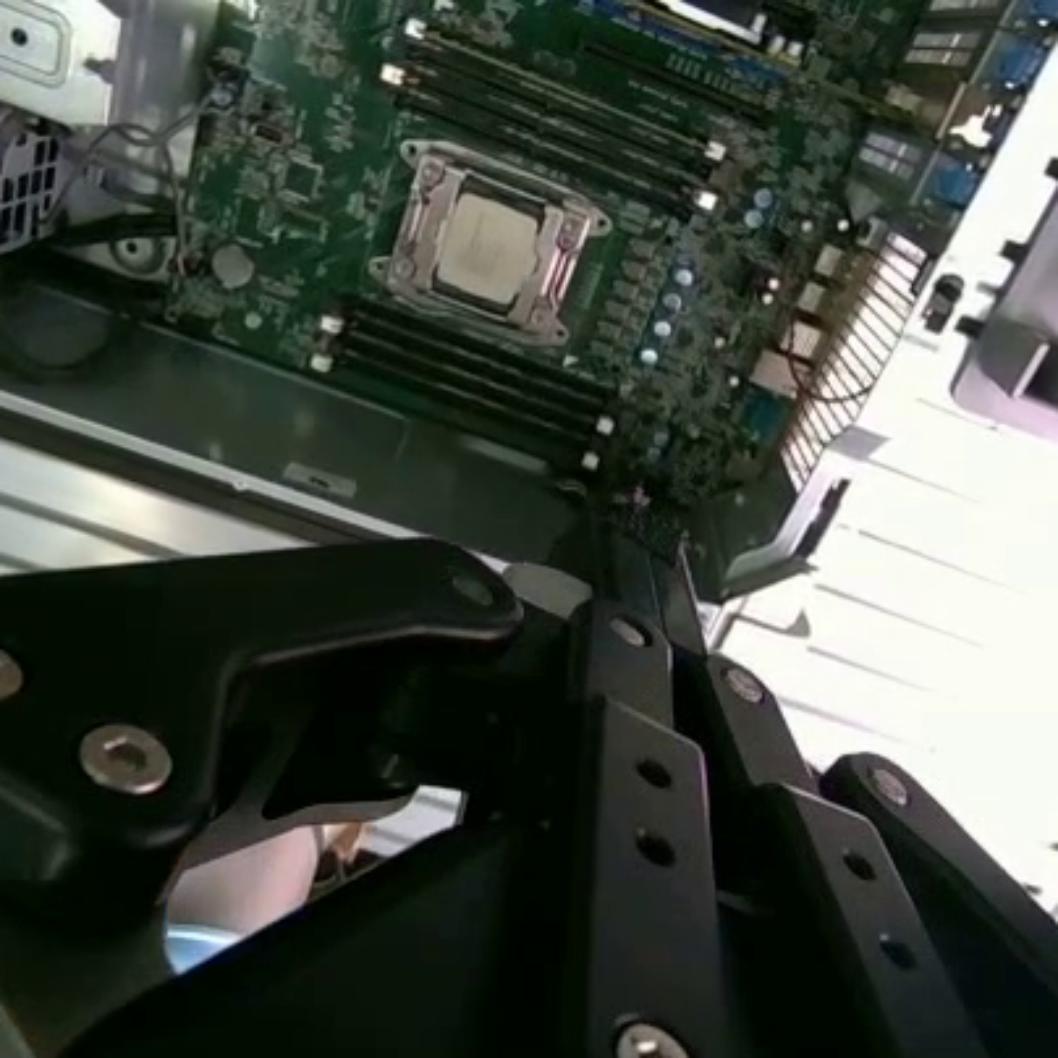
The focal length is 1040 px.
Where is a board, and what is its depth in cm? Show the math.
Position in the image: (676, 142)
Opposite edges: (213, 102), (816, 259)
Apparent size = √((816 − 213)² + (259 − 102)²) = 623 px
True size ≈ 28.6 cm
Distance = focal length × true size ÷ apparent size = 1040 × 28.6 ÷ 623 = 47.7 cm
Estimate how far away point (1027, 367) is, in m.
0.489
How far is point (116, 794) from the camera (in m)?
0.073
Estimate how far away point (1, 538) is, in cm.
60.6
